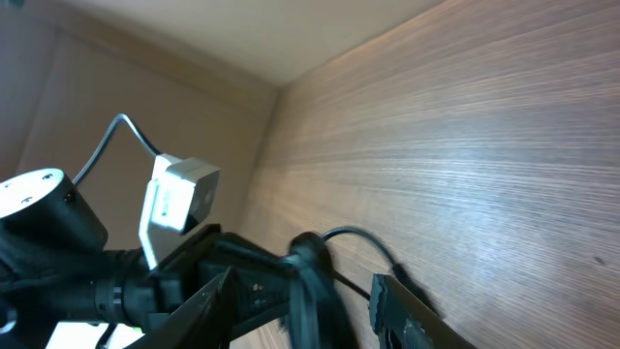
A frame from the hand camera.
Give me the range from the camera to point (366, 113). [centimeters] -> approximately 52.4 centimeters
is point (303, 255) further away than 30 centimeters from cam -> nope
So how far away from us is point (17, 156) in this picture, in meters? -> approximately 0.786 meters
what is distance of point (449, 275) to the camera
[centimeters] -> approximately 30.3 centimeters
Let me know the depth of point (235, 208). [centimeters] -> approximately 103.1 centimeters
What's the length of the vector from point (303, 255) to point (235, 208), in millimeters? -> approximately 901 millimeters
